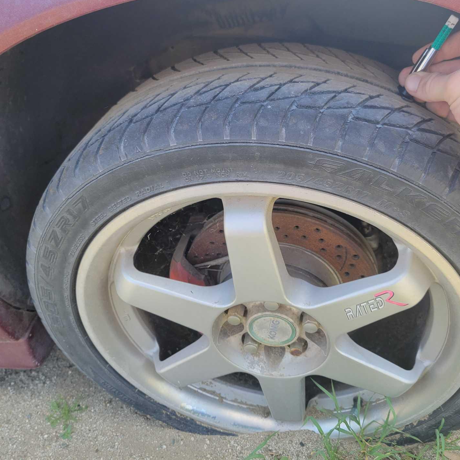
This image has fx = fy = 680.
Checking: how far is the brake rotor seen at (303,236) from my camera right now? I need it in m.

0.936 metres

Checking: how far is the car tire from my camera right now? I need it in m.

0.741 metres

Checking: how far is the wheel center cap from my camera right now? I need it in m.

0.925 metres

